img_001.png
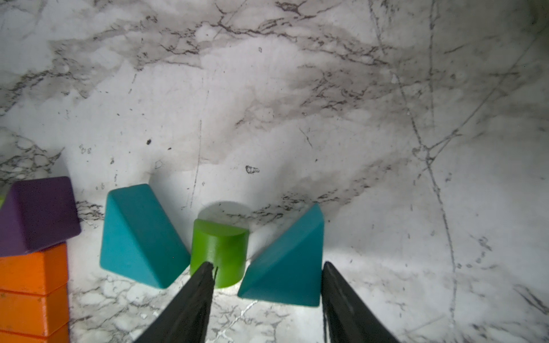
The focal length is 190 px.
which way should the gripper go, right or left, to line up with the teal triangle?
Left
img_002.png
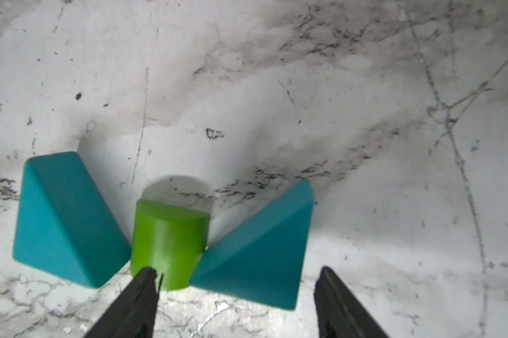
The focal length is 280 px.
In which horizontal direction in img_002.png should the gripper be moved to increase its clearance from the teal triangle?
Right
